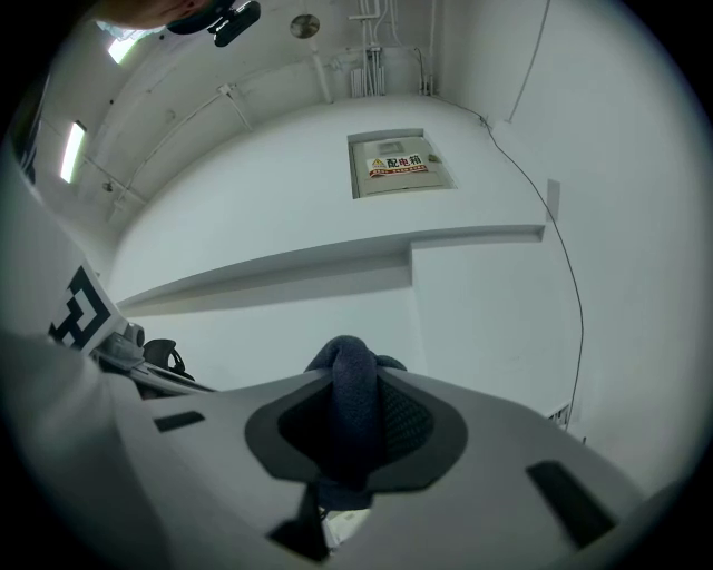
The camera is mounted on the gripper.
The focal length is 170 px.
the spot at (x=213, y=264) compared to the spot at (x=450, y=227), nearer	spot at (x=450, y=227)
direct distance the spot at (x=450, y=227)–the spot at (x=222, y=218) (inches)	42.9
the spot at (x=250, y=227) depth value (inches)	26.2
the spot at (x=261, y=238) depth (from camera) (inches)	25.0
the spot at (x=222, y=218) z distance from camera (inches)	28.6
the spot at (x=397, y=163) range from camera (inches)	28.5
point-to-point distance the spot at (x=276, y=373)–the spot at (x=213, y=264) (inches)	22.9
